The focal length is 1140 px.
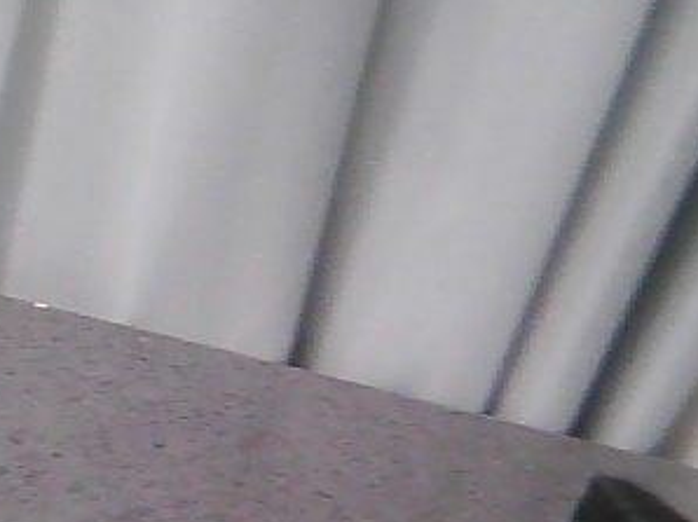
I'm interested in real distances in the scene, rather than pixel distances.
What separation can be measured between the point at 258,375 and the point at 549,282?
156 millimetres

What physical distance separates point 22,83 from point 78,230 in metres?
0.082

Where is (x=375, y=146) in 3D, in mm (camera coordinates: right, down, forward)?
(13, -57, 571)

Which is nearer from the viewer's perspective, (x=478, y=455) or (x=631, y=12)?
(x=631, y=12)

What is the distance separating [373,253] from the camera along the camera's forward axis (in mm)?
597

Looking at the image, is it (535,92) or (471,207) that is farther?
(471,207)

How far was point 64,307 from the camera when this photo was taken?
612mm

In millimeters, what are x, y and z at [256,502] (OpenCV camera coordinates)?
(-42, 108, 513)

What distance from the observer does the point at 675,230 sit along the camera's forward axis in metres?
0.598

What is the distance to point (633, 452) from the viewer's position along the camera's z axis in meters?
0.645

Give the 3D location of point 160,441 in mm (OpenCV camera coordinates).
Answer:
(-88, 84, 530)

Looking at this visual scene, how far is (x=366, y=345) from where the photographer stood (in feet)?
2.032

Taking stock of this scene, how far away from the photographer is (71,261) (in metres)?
0.606

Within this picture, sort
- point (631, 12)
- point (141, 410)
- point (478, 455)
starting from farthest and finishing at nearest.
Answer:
1. point (478, 455)
2. point (141, 410)
3. point (631, 12)

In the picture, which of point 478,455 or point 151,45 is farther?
point 478,455

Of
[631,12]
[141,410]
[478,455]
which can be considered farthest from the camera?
[478,455]

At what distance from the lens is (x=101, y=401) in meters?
0.542

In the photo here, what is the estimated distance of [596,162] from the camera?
562 millimetres

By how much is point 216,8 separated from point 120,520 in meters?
0.233

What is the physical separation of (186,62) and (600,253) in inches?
8.80

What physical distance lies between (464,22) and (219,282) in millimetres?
180

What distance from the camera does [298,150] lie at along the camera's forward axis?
55.7 cm
